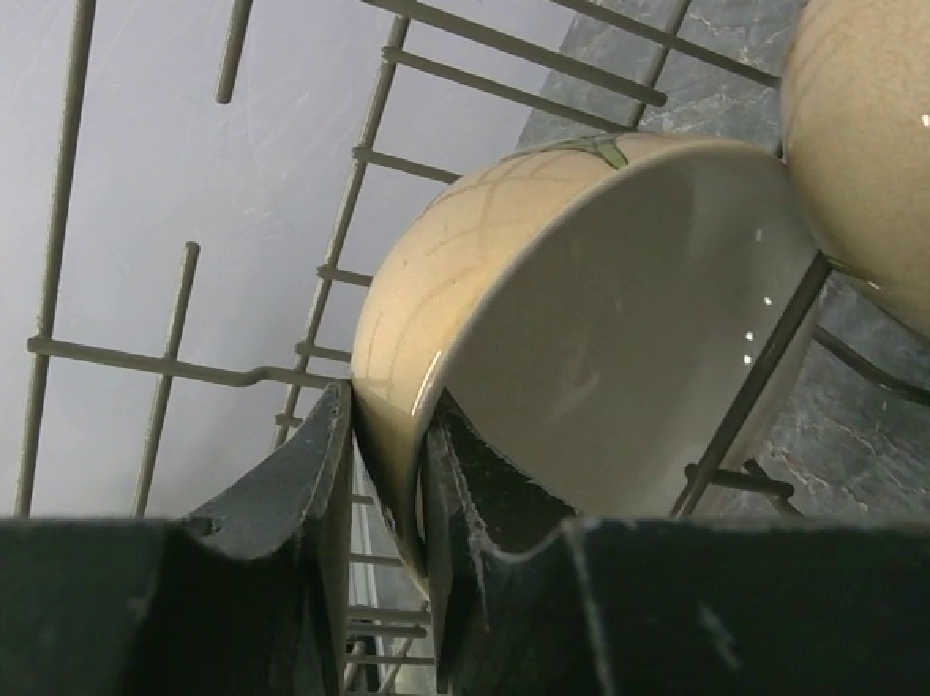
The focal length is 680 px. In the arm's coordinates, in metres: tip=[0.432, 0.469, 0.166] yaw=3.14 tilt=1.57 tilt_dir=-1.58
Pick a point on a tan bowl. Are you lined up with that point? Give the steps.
Tan bowl: at (929, 71)
Spot straight below the gripper: (872, 515)
Error right in the picture: about 0.102 m
Error up in the picture: about -0.006 m (measured parallel to the ground, though from here the point appears above the landing spot)
Picture right, in the arm's axes = (cos(yaw), sin(yaw)) = (cos(3.14), sin(3.14)) = (-1.000, 0.002)
Picture up, in the arm's axes = (-sin(yaw), cos(yaw)) = (-0.002, -1.000)
Move = error right * picture right + error up * picture up = 0.102 * (-1.000, 0.002) + (-0.006) * (-0.002, -1.000) = (-0.102, 0.006) m
Goal = tip + move = (0.432, 0.469) + (-0.102, 0.006) = (0.330, 0.475) m
Distance to move = sqrt((-0.102)^2 + 0.006^2) = 0.102 m
Lined up (within 0.02 m)? 0.102 >= 0.02, so no
